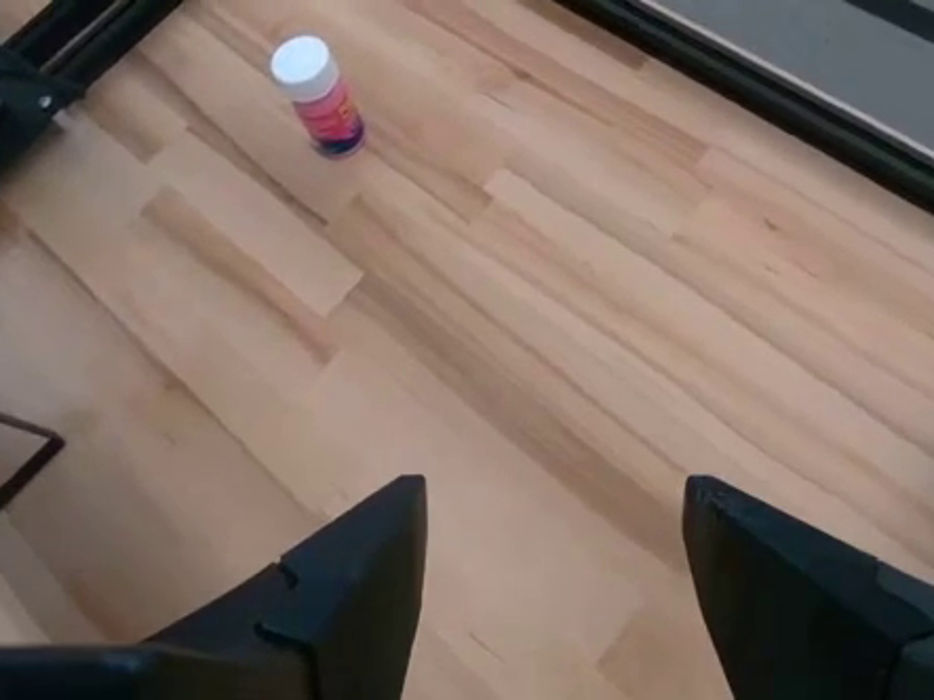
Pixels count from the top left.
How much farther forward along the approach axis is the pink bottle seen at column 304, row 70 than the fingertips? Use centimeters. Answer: 37.3 cm
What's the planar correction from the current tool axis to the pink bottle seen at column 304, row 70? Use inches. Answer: 5.3 in left; 3.5 in up
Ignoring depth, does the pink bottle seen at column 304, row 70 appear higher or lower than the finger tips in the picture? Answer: higher
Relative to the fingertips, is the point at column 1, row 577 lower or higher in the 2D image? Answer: lower
